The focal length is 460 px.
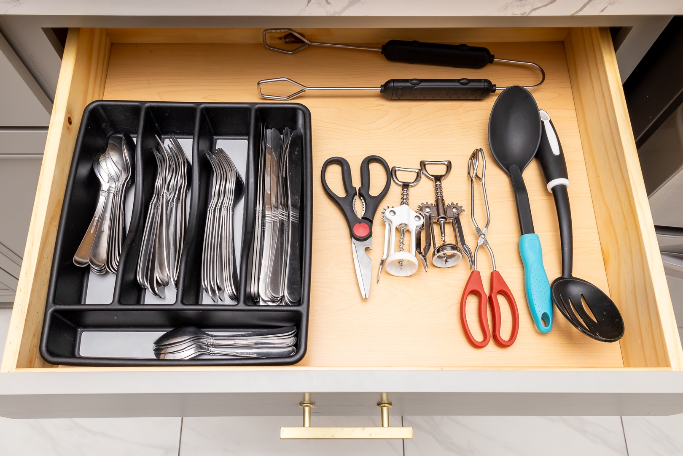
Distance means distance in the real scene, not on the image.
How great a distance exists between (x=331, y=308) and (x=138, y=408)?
11.2 inches

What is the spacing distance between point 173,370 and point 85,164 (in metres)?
0.36

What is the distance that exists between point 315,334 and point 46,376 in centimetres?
31

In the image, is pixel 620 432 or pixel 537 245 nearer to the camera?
pixel 537 245

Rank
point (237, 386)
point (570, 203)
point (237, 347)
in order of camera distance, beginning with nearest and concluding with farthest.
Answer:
point (237, 386) < point (237, 347) < point (570, 203)

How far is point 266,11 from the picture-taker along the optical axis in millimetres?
600

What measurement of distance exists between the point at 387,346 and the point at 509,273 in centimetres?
21

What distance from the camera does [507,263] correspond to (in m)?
0.67

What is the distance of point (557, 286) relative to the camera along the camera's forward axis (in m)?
0.62

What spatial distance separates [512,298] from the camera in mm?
629

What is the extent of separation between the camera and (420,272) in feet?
2.18

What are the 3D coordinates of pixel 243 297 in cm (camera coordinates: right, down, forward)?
(-12, 9, 57)

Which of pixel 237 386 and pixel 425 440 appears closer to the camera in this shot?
pixel 237 386

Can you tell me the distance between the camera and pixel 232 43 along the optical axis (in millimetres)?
858

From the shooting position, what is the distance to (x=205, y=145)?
2.38ft

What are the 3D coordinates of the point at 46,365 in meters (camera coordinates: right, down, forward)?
(-0.37, 0.17, 0.57)

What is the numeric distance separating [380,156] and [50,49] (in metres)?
0.53

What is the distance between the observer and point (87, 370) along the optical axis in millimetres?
482

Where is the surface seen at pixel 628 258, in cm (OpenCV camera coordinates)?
(39, 4, 62)

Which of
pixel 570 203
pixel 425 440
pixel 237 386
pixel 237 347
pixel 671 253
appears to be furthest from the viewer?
pixel 425 440

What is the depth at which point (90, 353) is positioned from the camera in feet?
1.98

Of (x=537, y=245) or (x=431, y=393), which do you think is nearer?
(x=431, y=393)

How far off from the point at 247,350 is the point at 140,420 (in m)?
0.93
